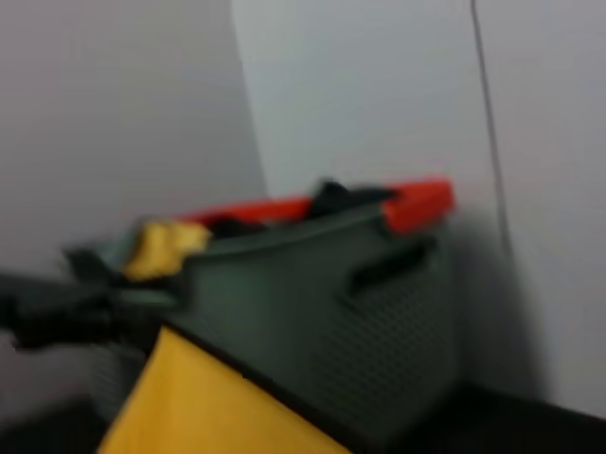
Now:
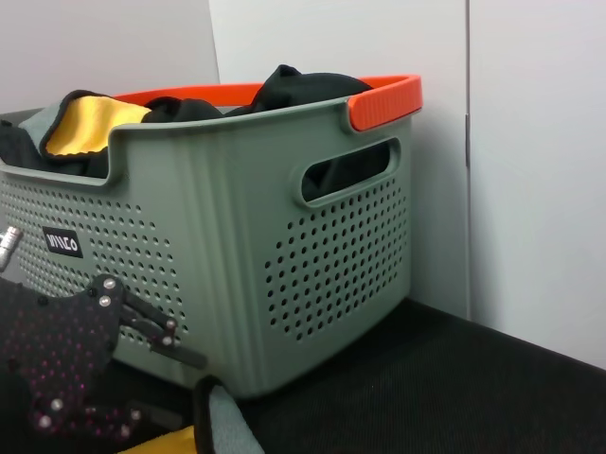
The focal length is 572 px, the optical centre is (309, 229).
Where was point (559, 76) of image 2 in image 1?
[577, 166]
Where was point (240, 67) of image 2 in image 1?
[286, 184]
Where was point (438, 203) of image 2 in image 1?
[485, 292]
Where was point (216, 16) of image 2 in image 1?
[262, 142]
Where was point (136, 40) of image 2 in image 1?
[194, 171]
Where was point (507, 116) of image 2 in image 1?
[536, 206]
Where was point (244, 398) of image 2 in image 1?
out of view
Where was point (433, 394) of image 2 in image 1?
out of view
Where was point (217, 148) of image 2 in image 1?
[272, 263]
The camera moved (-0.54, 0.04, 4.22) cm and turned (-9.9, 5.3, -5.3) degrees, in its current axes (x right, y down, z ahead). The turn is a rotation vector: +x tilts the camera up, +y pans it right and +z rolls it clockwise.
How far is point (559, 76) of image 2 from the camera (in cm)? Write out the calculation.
Same point in image 1: (577, 166)
Lens distortion: small
Without the rotation = (577, 166) rotated by (9.9, -5.3, 5.3) degrees = (531, 90)
Disparity in x = 531 − 559 = -28 px
Pixels from centre = 531 − 309 = 222 px
Depth = (focal length × move right − pixels from centre × move ahead) / disparity = (572 × (-0.54) − 222 × 4.22) / (-28) = (-308.88 − 936.84) / (-28) = -1245.72 / (-28) = 44.5 cm
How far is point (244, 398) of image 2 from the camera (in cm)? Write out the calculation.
Same point in image 1: out of view, so can't triangulate
Depth by eye ≈ 39.8 cm
